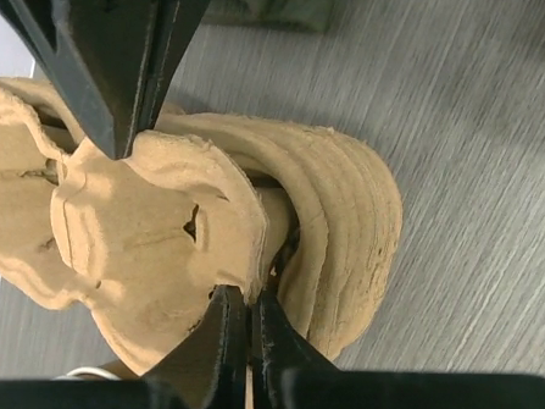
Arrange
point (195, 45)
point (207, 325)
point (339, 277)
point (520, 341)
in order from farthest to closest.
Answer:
point (195, 45), point (520, 341), point (339, 277), point (207, 325)

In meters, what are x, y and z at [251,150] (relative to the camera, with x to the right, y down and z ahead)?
(-0.007, -0.017, 0.156)

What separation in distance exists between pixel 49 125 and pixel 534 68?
8.42 inches

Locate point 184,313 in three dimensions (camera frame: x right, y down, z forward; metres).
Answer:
(-0.037, 0.045, 0.197)

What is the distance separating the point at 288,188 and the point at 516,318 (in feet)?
0.487

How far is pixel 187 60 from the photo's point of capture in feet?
1.017

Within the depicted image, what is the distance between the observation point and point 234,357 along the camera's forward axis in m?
0.090

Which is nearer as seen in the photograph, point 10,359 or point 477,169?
point 477,169

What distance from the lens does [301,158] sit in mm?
158

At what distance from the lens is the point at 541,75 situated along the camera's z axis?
0.216 meters

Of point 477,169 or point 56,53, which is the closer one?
point 56,53

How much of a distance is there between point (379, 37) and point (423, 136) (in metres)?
0.055

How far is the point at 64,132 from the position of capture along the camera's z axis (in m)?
0.204

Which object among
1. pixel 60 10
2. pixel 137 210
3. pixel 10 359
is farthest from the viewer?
pixel 10 359

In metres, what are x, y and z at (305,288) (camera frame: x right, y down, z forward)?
(0.010, 0.027, 0.152)

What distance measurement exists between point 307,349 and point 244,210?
0.051m

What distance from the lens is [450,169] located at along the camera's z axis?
9.34 inches

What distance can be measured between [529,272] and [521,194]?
0.120 feet

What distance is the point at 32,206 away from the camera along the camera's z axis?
255 millimetres

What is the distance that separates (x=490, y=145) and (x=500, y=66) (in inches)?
1.39

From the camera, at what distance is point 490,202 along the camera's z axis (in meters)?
0.229

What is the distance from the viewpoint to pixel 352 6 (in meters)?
0.254

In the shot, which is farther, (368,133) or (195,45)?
(195,45)
